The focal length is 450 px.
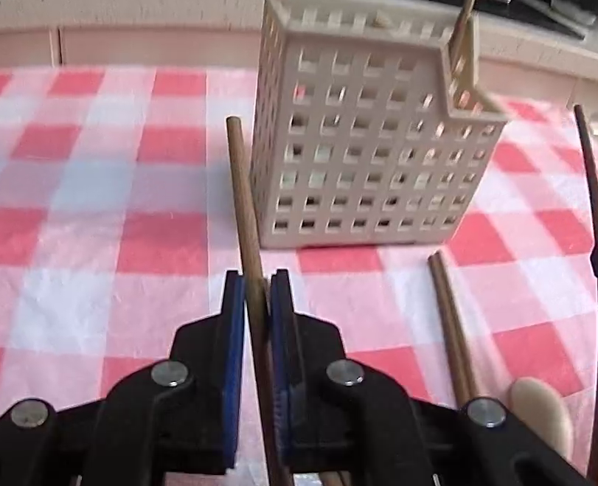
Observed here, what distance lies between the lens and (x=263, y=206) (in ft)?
0.883

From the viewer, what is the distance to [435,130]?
0.243 m

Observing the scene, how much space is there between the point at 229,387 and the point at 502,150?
450mm

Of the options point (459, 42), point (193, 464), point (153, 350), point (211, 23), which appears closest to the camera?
point (193, 464)

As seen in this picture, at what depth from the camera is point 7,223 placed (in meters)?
0.265

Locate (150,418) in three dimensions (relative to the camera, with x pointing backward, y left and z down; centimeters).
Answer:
(-6.8, 2.3, 2.9)

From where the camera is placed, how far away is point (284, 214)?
270 mm

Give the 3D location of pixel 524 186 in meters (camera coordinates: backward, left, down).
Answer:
(-0.403, -0.220, -0.048)

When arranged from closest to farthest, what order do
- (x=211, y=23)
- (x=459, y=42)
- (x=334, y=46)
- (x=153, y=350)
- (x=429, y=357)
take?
1. (x=334, y=46)
2. (x=153, y=350)
3. (x=429, y=357)
4. (x=459, y=42)
5. (x=211, y=23)

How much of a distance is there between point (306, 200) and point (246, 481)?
0.162m

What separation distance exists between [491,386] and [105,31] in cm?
48.0

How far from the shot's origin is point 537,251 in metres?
0.333

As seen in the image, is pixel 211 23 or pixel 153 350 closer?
pixel 153 350

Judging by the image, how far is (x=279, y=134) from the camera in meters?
0.229

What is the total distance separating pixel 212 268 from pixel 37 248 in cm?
11.4

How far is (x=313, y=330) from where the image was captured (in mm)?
97

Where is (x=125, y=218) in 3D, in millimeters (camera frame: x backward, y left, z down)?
(-291, 116, -14)

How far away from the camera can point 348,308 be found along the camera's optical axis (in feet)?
0.880

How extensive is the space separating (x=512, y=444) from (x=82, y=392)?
0.199m

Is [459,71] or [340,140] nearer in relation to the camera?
[340,140]

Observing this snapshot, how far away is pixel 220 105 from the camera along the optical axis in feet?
1.379

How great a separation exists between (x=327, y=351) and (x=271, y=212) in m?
0.182
